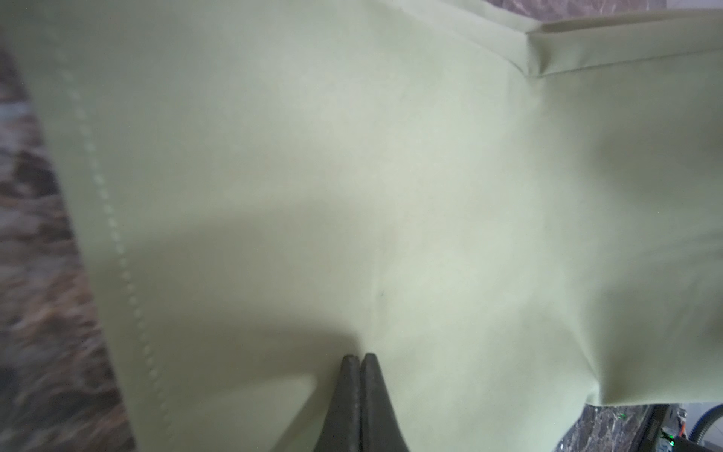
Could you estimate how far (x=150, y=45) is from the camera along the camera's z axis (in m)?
0.062

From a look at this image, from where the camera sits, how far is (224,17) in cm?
6.8

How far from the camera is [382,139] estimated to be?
0.300ft

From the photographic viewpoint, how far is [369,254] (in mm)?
95

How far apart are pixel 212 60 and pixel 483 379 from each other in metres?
0.156

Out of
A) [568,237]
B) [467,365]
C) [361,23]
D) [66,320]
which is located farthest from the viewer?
[568,237]

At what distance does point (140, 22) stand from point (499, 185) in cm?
13.8

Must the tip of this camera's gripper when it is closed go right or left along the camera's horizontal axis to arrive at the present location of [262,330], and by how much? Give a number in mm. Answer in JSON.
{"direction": "left", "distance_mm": 31}

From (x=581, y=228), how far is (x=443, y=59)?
0.120 meters

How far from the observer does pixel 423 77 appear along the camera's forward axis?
0.099 metres

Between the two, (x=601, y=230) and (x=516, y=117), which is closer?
(x=516, y=117)

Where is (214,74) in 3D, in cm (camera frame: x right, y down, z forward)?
(-3.9, -3.8, 6.8)

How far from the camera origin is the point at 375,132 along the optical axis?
0.295ft

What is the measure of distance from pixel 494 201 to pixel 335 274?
0.083 meters

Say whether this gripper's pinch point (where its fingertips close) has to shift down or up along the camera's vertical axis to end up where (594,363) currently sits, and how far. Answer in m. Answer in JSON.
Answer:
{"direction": "down", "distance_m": 0.036}

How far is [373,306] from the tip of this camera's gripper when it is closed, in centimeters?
2.3

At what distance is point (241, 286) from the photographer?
78 mm

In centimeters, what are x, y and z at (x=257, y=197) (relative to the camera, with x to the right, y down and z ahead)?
(-3.1, -0.8, 7.6)

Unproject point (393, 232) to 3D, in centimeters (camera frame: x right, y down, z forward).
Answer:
(1.3, 0.3, 9.8)

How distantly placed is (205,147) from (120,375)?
0.199ft

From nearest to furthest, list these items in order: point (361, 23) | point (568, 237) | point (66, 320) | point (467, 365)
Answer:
point (66, 320) → point (361, 23) → point (467, 365) → point (568, 237)

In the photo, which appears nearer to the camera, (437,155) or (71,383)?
(71,383)

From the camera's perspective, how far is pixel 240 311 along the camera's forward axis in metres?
0.079

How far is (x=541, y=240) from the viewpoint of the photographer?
0.138 m

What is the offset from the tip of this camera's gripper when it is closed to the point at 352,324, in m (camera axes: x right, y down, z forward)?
(-0.002, -0.016, 0.002)

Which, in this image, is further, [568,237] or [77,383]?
[568,237]
